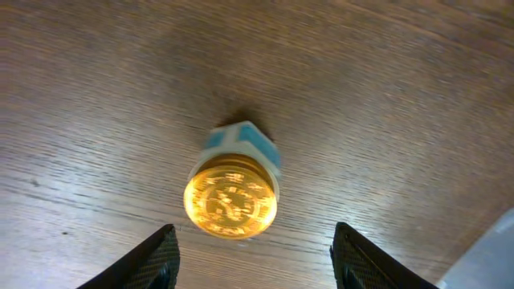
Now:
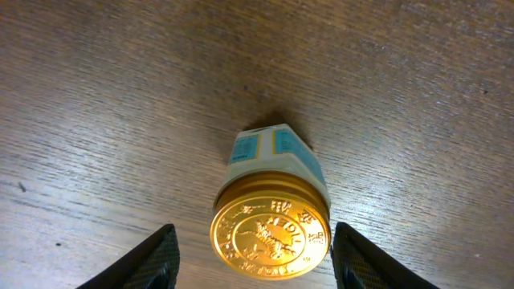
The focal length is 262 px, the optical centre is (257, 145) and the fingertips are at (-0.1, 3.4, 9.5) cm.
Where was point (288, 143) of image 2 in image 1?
[248, 134]
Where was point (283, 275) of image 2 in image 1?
[244, 234]
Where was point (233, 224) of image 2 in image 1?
[201, 193]
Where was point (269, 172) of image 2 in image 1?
[228, 154]
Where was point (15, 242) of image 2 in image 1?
[27, 233]
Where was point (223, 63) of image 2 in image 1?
[196, 74]
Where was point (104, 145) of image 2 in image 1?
[103, 144]
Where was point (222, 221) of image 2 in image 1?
[192, 191]
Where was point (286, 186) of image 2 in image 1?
[239, 163]
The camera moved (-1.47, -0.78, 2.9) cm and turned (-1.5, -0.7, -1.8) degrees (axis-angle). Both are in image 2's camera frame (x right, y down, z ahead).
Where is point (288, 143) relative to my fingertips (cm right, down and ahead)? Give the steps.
In image 1: (248, 134)
Lens distortion: small
Without the rotation = (248, 134) rotated by (1.5, 0.7, 1.8) degrees = (252, 127)
Disparity in x = 252 - 288 = -36 px
Pixels from centre = 252 - 257 = -5 px
Depth = (focal length * move right - pixels from centre * move ahead) / disparity = (262 * (-1.47) - (-5) * 2.9) / (-36) = (-385.14 - (-14.5)) / (-36) = -370.64 / (-36) = 10.3 cm
Right of the camera = (x - centre x) * depth / focal length = (288 - 257) * 10.3 / 262 = 1.2 cm
Down from the camera = (y - centre y) * depth / focal length = (143 - 145) * 10.3 / 262 = -0.1 cm
Offset = (right, down, depth) - fingertips = (1.2, -0.1, 10.3) - (-0.1, 3.4, 9.5) = (1.3, -3.5, 0.8) cm
Would the fingertips close on that exact spot? no
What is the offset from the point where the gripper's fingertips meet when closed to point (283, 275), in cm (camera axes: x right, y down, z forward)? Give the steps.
In image 1: (244, 234)
Lens distortion: small
Without the rotation = (244, 234) rotated by (1.5, 0.7, 1.8) degrees = (245, 226)
Disparity in y = 226 - 275 = -49 px
Pixels from centre = 226 - 145 = 81 px
Depth = (focal length * move down - pixels from centre * move ahead) / disparity = (262 * (-0.78) - 81 * 2.9) / (-49) = (-204.36 - 234.9) / (-49) = -439.26 / (-49) = 9.0 cm
Right of the camera = (x - centre x) * depth / focal length = (283 - 257) * 9.0 / 262 = 0.9 cm
Down from the camera = (y - centre y) * depth / focal length = (275 - 145) * 9.0 / 262 = 4.5 cm
Offset = (right, down, depth) - fingertips = (0.9, 4.5, 9.0) - (-0.1, 3.4, 9.5) = (1.0, 1.1, -0.5) cm
Would the fingertips close on that exact spot? yes
